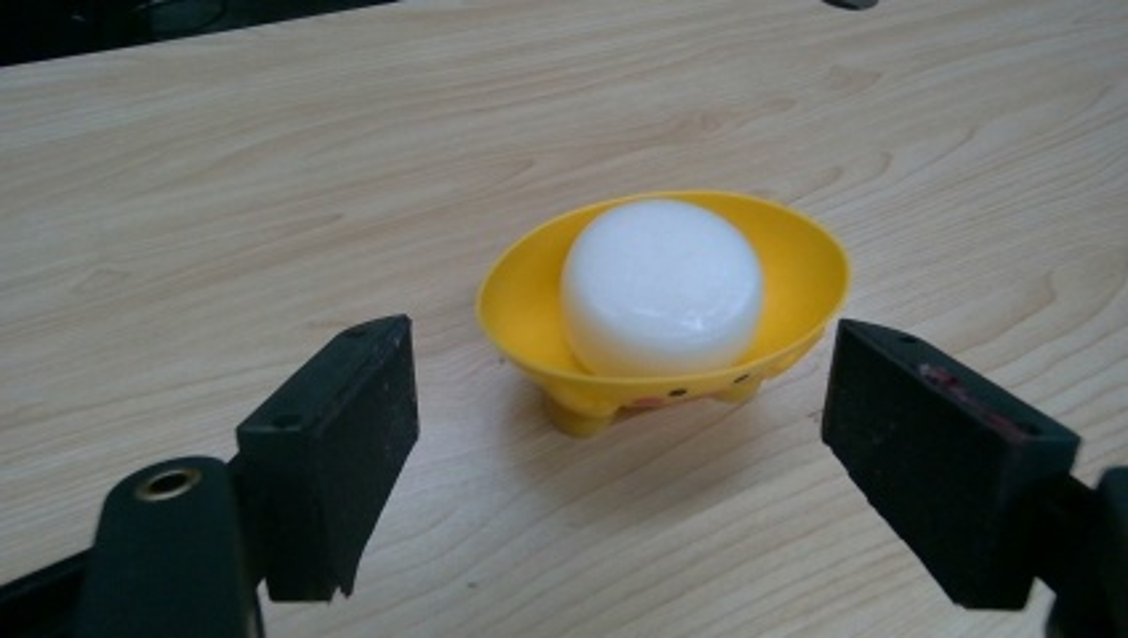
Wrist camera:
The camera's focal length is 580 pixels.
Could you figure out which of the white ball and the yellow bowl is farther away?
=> yellow bowl
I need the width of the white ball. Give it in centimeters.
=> 6.3
